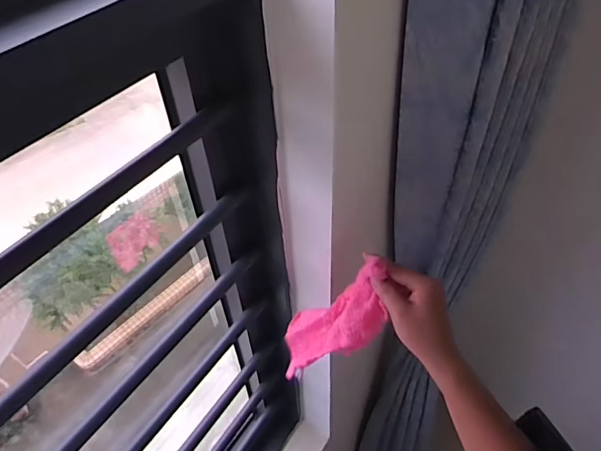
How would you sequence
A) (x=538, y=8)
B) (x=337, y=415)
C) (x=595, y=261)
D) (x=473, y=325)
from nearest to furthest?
1. (x=538, y=8)
2. (x=595, y=261)
3. (x=473, y=325)
4. (x=337, y=415)

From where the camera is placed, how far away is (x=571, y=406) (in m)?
0.84

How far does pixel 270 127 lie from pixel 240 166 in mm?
65

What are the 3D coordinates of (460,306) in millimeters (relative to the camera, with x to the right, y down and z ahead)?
(337, 171, 977)

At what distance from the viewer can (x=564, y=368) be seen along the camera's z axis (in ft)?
2.76

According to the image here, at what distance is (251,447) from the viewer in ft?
3.48

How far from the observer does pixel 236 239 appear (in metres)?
0.65

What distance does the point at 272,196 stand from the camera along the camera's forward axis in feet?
2.00

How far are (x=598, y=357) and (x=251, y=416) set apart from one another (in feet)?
2.31

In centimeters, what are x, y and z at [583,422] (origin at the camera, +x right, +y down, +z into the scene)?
(50.1, 34.8, 82.0)

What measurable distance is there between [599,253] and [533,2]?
1.378 feet

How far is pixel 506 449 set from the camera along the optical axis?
1.575 ft

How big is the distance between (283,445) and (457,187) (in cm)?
76.0

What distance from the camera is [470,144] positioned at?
2.148 feet

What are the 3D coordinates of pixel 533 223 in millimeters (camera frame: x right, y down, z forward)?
(421, -4, 835)

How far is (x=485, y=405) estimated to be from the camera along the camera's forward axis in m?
0.49

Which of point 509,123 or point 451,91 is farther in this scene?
point 509,123

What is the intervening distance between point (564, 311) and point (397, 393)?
2.117 feet

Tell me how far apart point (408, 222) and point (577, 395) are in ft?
1.45

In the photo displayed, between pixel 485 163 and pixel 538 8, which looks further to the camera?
pixel 485 163

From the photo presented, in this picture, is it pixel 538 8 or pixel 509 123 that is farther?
pixel 509 123

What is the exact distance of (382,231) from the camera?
2.685ft

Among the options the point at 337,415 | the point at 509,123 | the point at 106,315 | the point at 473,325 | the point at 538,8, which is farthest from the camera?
the point at 337,415
